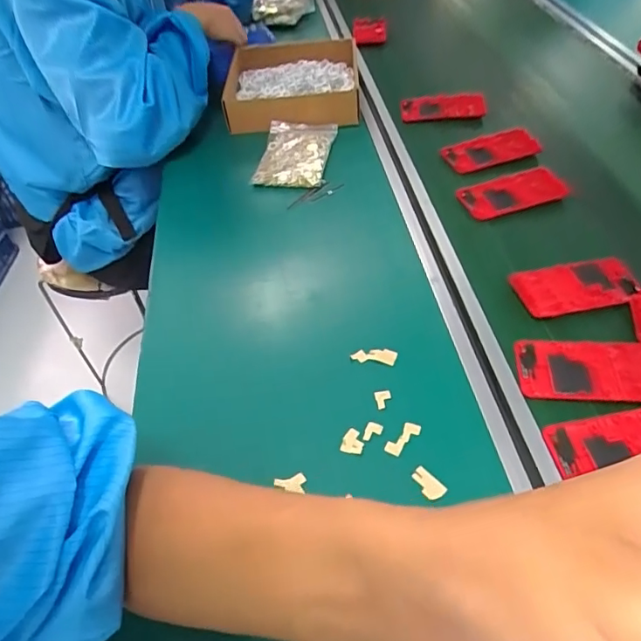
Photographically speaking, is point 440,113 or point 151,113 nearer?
point 151,113

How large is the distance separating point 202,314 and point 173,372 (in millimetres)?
163

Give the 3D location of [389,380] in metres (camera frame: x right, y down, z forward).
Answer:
(0.136, 0.118, 1.029)

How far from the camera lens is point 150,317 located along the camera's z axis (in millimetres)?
1071

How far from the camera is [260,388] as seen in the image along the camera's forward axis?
44.08 inches

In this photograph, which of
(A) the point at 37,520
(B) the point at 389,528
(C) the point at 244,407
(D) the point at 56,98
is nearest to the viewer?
(B) the point at 389,528

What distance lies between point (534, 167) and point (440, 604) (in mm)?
634

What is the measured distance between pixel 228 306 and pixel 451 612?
927mm

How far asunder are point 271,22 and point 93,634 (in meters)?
1.192

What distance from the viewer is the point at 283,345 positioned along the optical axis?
105.0 cm

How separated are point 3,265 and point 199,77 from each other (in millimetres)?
1374

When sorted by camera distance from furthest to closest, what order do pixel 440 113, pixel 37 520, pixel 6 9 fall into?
1. pixel 440 113
2. pixel 6 9
3. pixel 37 520

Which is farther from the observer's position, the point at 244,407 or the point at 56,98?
the point at 244,407

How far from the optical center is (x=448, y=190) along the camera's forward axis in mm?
681

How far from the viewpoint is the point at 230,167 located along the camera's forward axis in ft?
2.654

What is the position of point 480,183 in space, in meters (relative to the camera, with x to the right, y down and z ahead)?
(0.203, -0.173, 0.658)

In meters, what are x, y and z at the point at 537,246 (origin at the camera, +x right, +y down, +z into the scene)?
(0.276, -0.094, 0.662)

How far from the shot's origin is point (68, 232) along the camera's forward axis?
2.877 ft

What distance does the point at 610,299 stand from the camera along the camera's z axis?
19.99 inches

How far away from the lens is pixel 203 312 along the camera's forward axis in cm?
105.7

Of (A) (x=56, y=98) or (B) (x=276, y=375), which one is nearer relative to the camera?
(A) (x=56, y=98)

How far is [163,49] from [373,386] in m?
0.691

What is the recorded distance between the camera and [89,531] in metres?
0.259
